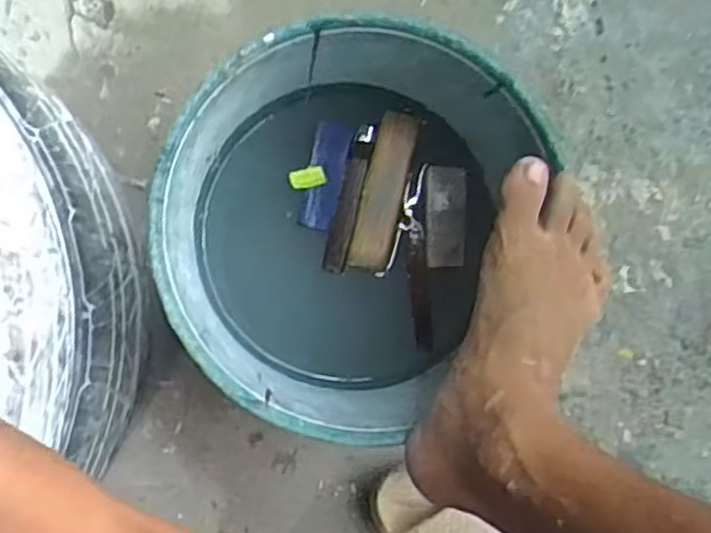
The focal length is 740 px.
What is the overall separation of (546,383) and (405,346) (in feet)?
0.874

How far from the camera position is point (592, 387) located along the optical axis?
0.869 m

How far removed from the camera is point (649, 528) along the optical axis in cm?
36.1

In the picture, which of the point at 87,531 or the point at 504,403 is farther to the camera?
the point at 504,403

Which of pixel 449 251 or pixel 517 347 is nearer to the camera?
pixel 517 347

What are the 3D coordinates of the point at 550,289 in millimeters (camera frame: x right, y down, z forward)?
(131, 16, 495)

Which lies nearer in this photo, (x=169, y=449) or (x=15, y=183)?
(x=15, y=183)

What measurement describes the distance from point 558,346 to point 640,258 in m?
0.447

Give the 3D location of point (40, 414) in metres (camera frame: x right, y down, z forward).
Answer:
(-0.200, 0.094, 0.469)

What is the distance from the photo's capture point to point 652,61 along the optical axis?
0.877m

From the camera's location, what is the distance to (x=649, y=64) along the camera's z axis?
87.7 centimetres

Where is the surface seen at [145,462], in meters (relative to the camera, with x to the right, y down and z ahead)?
(-0.236, 0.220, 0.832)

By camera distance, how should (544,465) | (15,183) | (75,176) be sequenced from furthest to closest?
(75,176), (15,183), (544,465)

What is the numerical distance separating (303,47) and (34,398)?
0.307 meters

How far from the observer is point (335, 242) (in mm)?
698

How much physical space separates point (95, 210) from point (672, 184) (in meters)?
0.645

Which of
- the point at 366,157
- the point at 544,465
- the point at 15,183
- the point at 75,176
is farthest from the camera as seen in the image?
the point at 366,157

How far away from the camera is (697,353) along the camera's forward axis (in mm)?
872

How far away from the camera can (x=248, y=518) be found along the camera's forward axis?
32.97 inches

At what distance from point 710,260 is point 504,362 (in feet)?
1.732

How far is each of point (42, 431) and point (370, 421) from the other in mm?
228

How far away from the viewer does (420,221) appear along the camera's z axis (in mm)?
724

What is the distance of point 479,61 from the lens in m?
0.541
